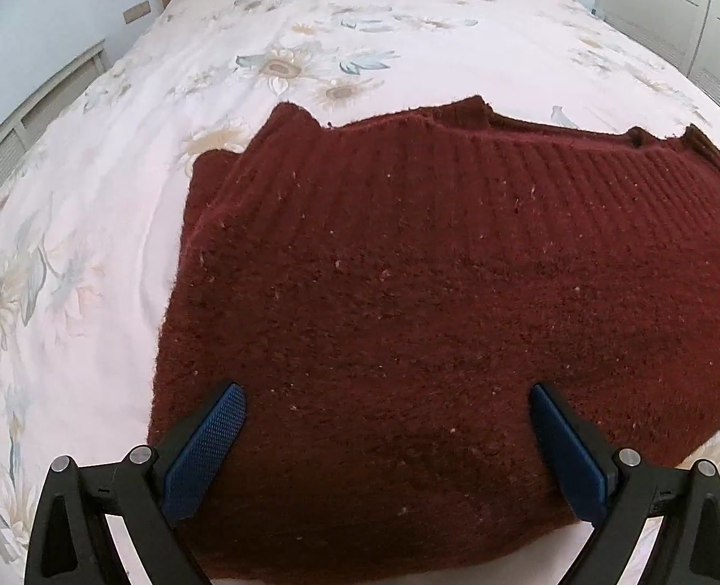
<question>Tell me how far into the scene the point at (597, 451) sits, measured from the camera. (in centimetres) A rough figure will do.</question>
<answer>6 cm, roughly.</answer>
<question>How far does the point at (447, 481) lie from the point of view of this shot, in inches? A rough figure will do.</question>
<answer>About 3 in from the camera.</answer>
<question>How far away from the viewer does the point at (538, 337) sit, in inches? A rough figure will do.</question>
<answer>4 in, roughly.</answer>
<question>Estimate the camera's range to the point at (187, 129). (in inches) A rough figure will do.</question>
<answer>9 in, roughly.</answer>
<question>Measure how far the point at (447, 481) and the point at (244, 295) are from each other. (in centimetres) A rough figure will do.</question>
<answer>Best guess: 9 cm.</answer>
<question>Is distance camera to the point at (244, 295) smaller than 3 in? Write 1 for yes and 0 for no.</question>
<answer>0</answer>
